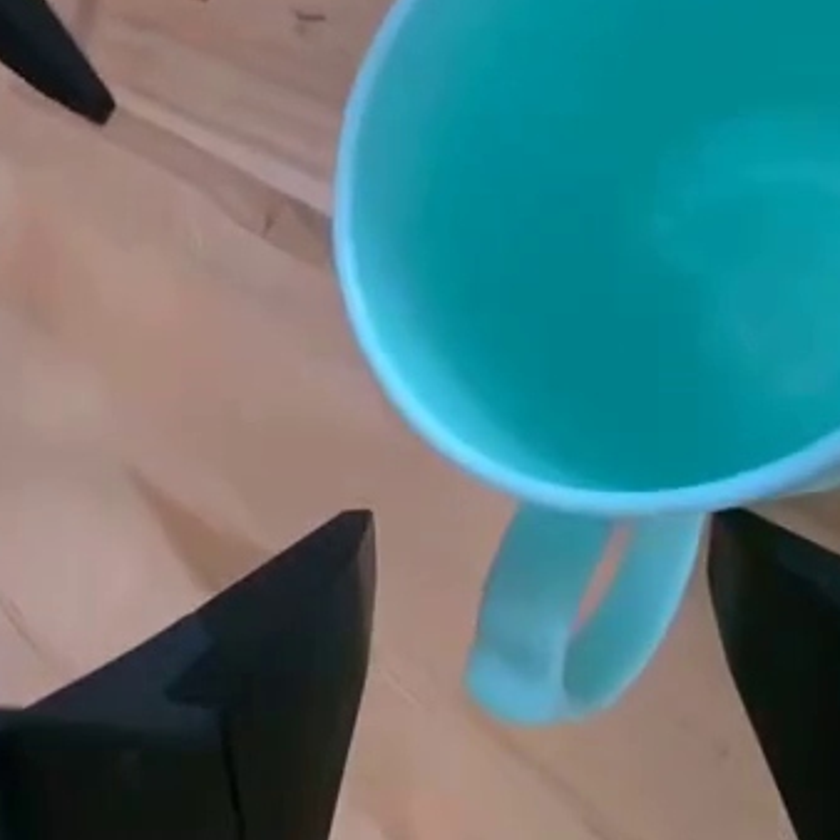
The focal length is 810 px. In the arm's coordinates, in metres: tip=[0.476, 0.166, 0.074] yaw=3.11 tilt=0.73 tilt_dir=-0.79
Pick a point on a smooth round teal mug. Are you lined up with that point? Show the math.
Smooth round teal mug: pixel (704, 162)
Going straight down, the gripper lands at: (720, 526)
Gap right in the image ≈ 0.008 m
Gap up in the image ≈ 0.069 m
Image right, in the arm's axes = (cos(yaw), sin(yaw)) = (cos(3.11), sin(3.11)) = (-1.000, 0.032)
Image up, in the arm's axes = (-sin(yaw), cos(yaw)) = (-0.032, -1.000)
Move = gap right × image right + gap up × image up = 0.008 × (-1.000, 0.032) + 0.069 × (-0.032, -1.000) = (-0.010, -0.069) m
Goal = tip + move = (0.476, 0.166) + (-0.010, -0.069) = (0.466, 0.097) m
Distance to move = √((-0.010)² + (-0.069)²) = 0.070 m
Lined up (within 0.02 m)? 0.070 ≥ 0.02, so no
